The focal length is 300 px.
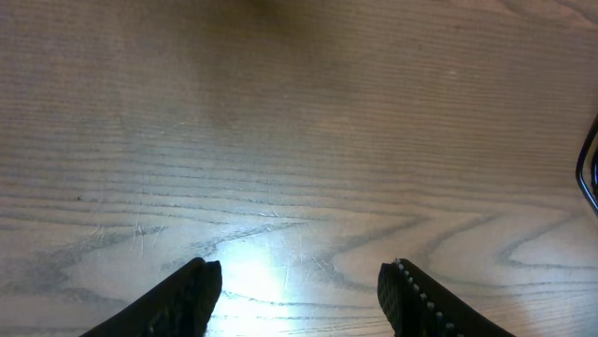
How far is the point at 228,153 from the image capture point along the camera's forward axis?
0.727 ft

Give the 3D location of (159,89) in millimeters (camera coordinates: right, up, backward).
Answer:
(-95, 54, -203)

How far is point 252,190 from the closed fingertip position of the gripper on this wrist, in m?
0.14

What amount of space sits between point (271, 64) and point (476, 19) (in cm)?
17.8

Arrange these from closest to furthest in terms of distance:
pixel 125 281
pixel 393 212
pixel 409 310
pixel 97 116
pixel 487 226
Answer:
pixel 409 310
pixel 97 116
pixel 125 281
pixel 393 212
pixel 487 226

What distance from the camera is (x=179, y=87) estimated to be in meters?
0.20

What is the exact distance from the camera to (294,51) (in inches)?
8.65

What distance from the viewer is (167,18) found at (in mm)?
196

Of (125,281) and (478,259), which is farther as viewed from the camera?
(478,259)

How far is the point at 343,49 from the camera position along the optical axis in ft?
0.75

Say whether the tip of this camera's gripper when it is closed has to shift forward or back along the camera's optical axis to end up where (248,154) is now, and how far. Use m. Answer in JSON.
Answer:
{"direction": "forward", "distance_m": 0.130}

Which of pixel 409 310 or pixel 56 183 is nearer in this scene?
pixel 409 310

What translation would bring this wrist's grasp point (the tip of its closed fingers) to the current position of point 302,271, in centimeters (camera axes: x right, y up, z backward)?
(0.2, -5.1, -15.9)

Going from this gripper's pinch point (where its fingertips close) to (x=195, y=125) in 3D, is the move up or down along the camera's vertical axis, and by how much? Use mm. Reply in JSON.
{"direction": "up", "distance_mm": 64}

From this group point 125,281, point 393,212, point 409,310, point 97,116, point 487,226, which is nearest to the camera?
point 409,310

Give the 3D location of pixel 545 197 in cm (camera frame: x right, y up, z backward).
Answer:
(24.9, -2.8, -30.6)

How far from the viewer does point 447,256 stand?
290 millimetres

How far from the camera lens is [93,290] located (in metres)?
0.22

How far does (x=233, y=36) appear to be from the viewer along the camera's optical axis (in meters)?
0.21

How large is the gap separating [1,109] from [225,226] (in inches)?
6.13

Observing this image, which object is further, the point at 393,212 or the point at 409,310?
the point at 393,212

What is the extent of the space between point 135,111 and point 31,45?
0.217ft

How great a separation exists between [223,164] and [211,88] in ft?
0.18

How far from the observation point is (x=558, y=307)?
0.34 m

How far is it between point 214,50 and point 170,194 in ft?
0.35

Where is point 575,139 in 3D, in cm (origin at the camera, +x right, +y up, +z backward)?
(27.5, 3.0, -30.2)
